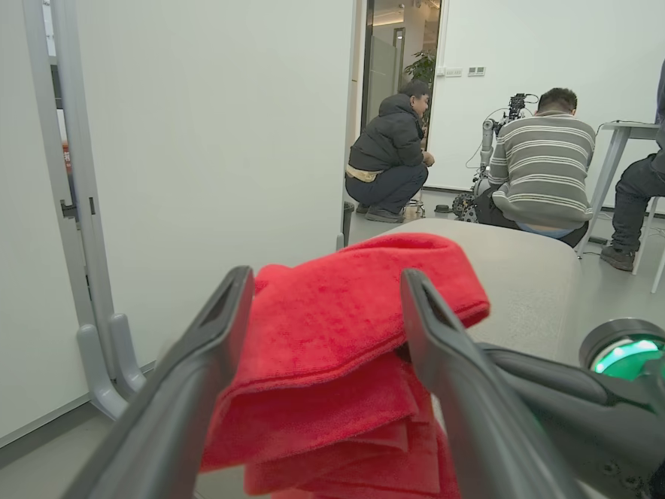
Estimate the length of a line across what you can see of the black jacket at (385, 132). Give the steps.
True size ≈ 36.9 cm
Opposite edges: (362, 132), (423, 132)
Apparent size = 423 − 362 = 61 px
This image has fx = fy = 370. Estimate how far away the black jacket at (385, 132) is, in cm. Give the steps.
Distance = focal length × true size / apparent size = 370 × 36.9 / 61 = 223.8 cm
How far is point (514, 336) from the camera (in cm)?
53.8
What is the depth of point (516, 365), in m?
0.126
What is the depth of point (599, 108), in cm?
323.6
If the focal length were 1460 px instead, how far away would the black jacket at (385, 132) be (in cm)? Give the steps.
Distance = focal length × true size / apparent size = 1460 × 36.9 / 61 = 883.2 cm
